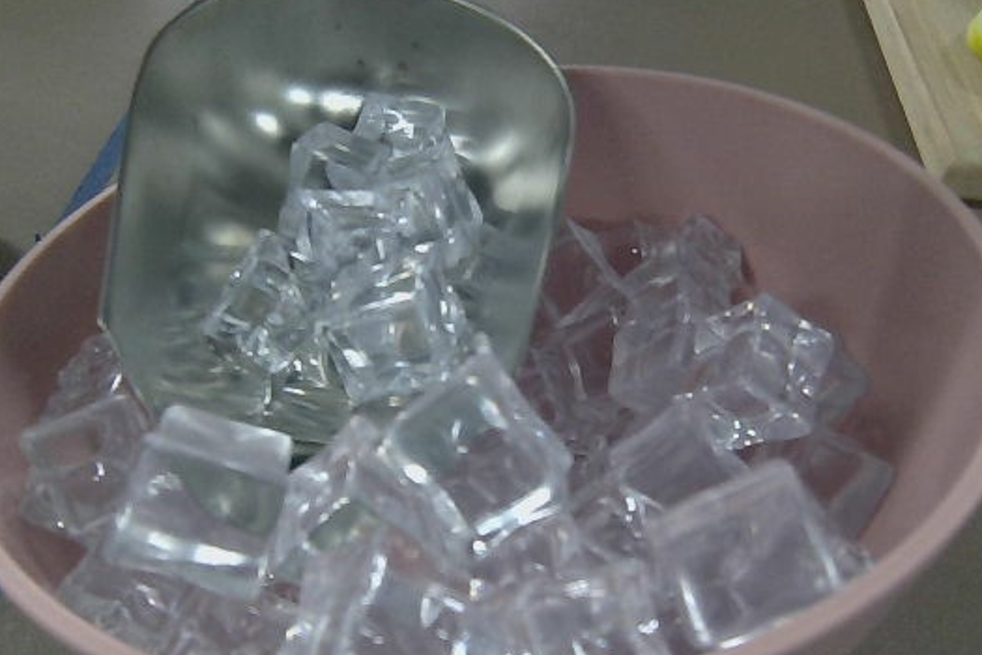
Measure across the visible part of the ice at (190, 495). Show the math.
Actual size ≈ 2.8 cm
Opposite edges: (129, 478), (275, 520)
Apparent size = sqrt((275 - 129)^2 + (520 - 478)^2) = 152 px
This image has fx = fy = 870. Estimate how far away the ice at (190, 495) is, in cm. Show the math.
Distance = focal length * actual size / apparent size = 870 * 2.8 / 152 = 16.0 cm
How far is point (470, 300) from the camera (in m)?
0.20
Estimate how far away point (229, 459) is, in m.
0.16
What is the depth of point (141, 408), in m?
0.18
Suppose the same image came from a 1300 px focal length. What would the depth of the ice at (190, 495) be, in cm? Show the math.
Distance = focal length * actual size / apparent size = 1300 * 2.8 / 152 = 23.9 cm
